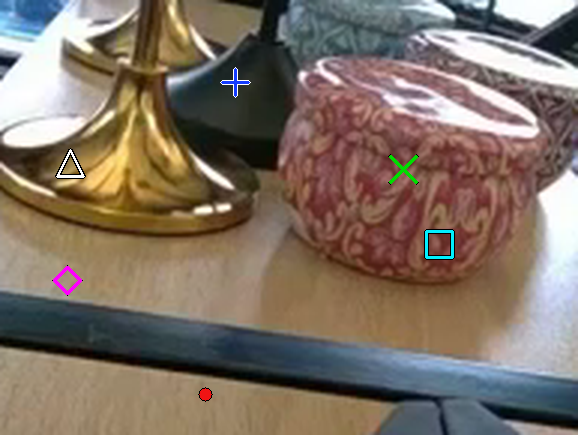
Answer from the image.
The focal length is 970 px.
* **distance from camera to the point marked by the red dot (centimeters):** 17.1
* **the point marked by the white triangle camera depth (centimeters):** 24.1
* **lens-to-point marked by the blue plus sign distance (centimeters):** 32.5
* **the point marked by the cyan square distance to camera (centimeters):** 23.5
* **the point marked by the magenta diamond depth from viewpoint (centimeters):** 20.8
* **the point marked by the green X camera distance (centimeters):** 22.8
